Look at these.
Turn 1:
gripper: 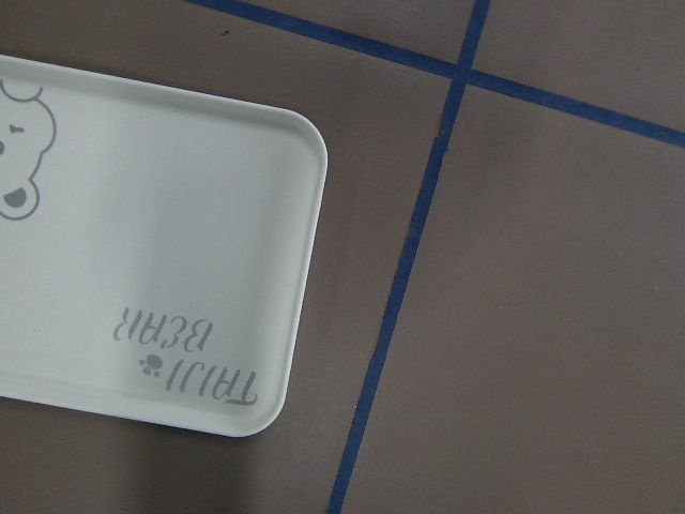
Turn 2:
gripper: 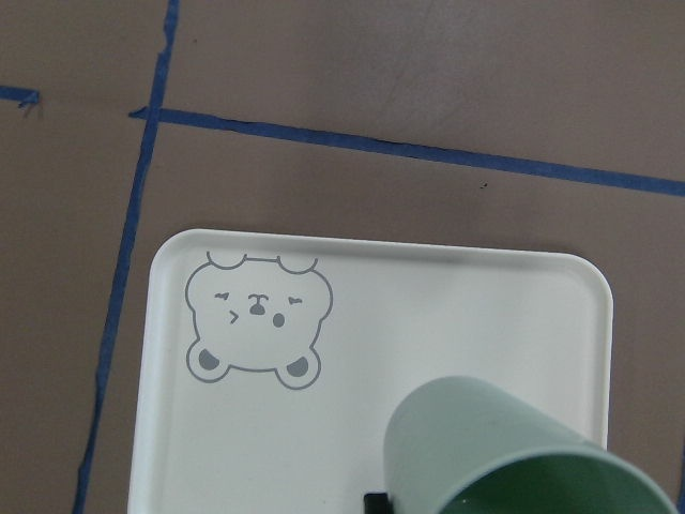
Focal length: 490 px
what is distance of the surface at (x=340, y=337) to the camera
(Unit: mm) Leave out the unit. 340
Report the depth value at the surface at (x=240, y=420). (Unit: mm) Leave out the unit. 339
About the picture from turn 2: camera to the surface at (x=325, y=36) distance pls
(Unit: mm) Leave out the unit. 355
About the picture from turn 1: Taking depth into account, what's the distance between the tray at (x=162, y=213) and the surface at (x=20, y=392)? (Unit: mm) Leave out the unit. 158
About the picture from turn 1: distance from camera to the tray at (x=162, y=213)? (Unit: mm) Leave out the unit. 337
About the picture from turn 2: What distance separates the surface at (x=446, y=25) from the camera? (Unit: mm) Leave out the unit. 351
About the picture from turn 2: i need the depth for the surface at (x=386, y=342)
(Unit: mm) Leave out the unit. 339
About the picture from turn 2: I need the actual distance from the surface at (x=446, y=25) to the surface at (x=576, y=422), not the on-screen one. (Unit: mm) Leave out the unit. 287
